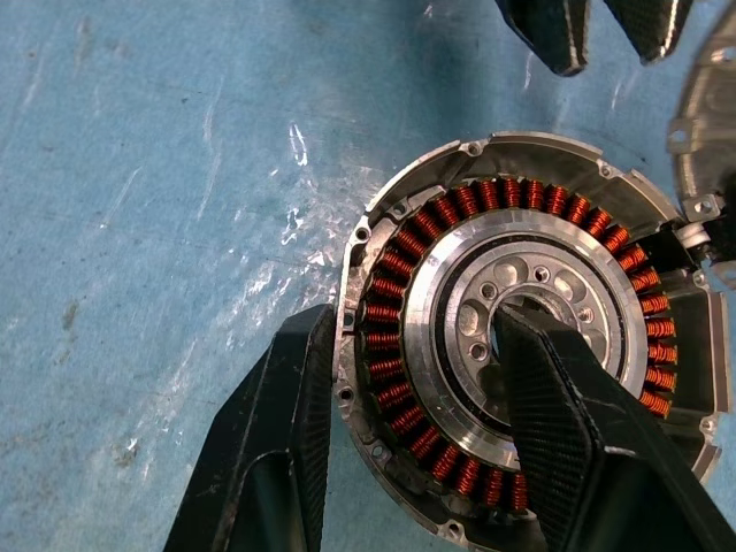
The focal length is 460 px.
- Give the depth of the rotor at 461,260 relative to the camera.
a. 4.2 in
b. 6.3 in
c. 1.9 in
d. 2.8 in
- a
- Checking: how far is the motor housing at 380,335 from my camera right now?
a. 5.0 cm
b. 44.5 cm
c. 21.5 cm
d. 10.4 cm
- d
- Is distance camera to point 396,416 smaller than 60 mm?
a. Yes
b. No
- b
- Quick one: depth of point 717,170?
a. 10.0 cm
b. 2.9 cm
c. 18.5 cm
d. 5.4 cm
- a
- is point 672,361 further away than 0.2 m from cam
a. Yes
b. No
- b
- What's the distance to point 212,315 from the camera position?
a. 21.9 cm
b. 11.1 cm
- b
